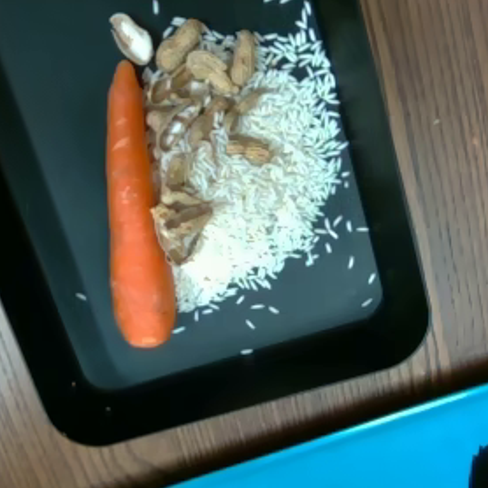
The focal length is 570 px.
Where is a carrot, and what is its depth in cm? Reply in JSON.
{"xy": [141, 279], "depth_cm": 26.8}
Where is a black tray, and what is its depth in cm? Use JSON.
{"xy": [9, 2], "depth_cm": 26.6}
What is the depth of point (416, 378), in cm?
31.2
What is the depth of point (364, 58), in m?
0.244
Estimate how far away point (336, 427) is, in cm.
31.9
